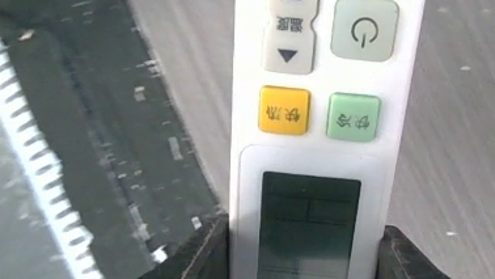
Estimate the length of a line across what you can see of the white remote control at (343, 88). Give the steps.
Actual span: about 3.4 cm
Opposite edges: (234, 83), (408, 91)
Span in pixels = sqrt((408 - 234)^2 + (91 - 83)^2) = 174 px
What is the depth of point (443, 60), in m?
0.319
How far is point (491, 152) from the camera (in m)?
0.320
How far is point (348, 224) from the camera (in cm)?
12.5
